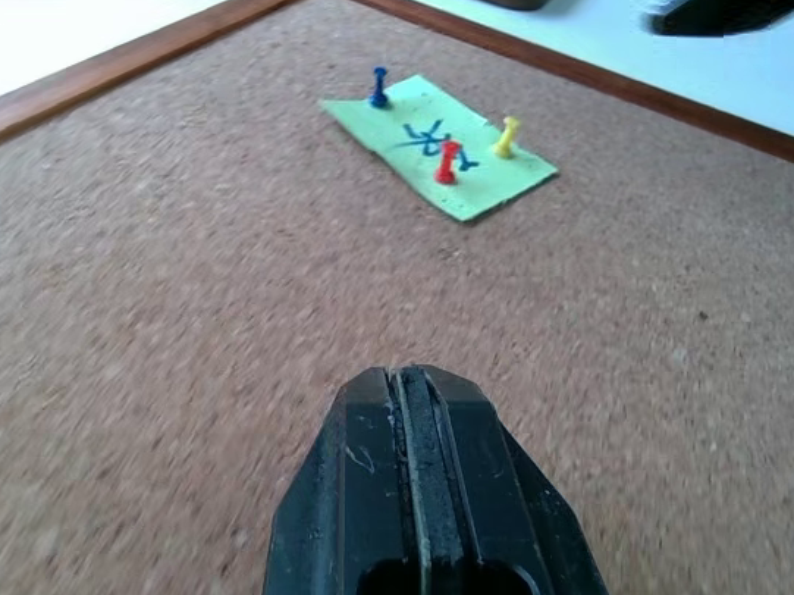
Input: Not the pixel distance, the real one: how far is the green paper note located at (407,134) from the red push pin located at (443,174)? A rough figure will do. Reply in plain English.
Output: A string stretched from the green paper note located at (407,134) to the red push pin located at (443,174) would measure 28 mm.
